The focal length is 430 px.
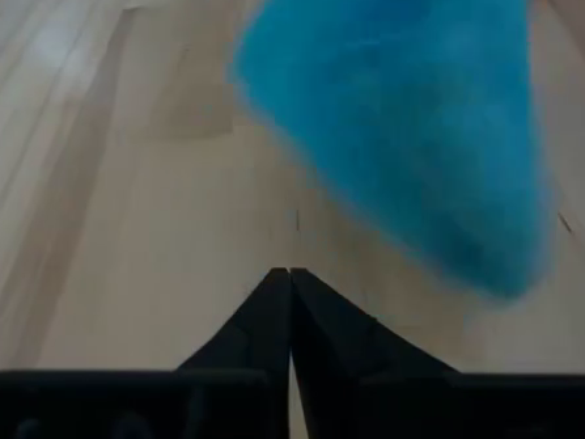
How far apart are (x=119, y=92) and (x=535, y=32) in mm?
239

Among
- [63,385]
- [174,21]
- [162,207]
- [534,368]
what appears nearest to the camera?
[63,385]

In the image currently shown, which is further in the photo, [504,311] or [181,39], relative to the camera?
[181,39]

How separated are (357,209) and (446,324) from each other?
2.12 inches

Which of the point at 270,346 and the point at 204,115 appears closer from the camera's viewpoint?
the point at 270,346

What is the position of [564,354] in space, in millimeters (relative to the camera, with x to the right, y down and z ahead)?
(85, 42, 139)

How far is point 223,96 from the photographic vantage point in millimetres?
232

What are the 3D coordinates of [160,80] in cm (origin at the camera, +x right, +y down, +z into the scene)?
(-7.9, -8.3, 24.6)

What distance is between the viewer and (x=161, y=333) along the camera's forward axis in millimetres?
150

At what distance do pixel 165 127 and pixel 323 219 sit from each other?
0.103 metres

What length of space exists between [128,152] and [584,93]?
0.223 m

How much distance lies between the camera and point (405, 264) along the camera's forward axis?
0.162 metres

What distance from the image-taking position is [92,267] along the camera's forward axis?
169 millimetres

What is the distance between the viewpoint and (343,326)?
0.073 meters

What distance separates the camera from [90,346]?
148 millimetres

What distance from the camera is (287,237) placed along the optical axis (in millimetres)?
172

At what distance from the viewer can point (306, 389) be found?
0.083 m
